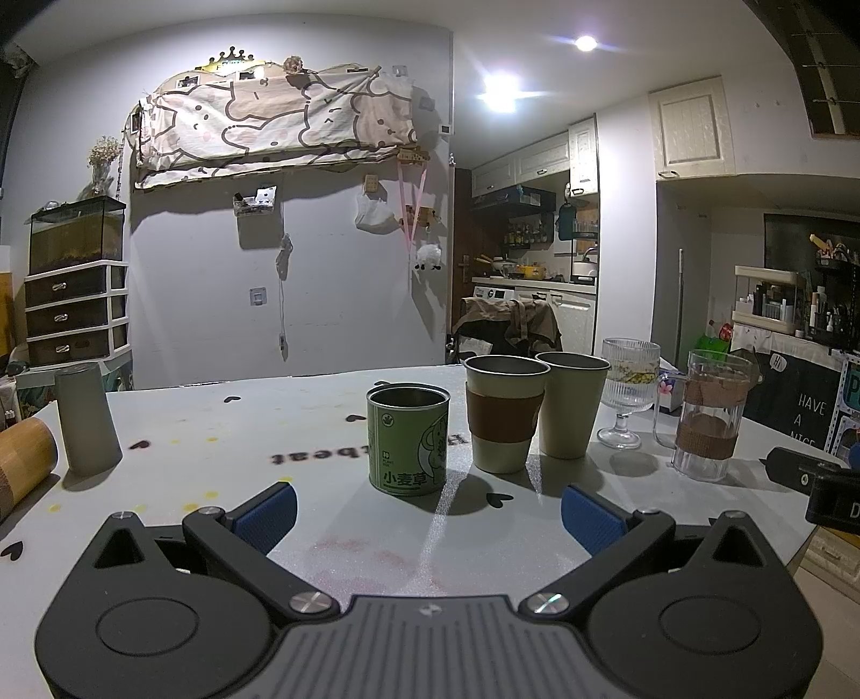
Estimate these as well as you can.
If a cursor moved straight across the picture from right to left, would it pass the grey tumbler before the tan cup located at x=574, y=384? Answer: no
Would cropping away the left half of this picture keep the grey tumbler in view? Answer: no
Were the tan cup exchanged with an item placed at the very middle of the picture, in which direction, left or right, would the tan cup be carried? Answer: left
